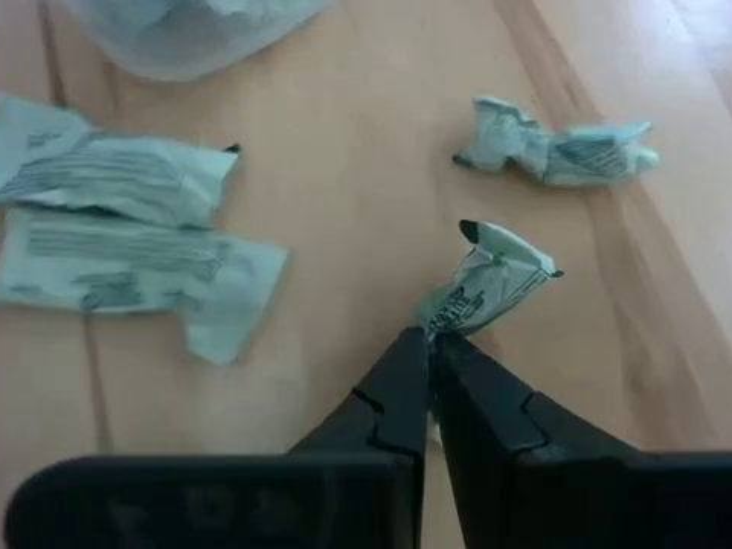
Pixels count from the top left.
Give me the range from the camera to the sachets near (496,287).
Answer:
10.1 cm
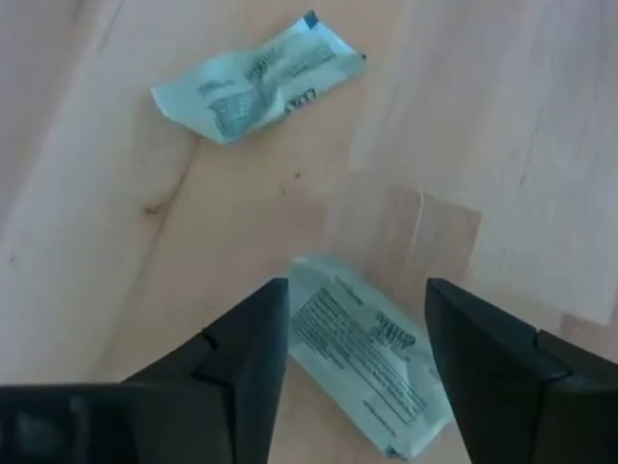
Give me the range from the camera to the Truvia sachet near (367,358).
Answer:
11.3 cm
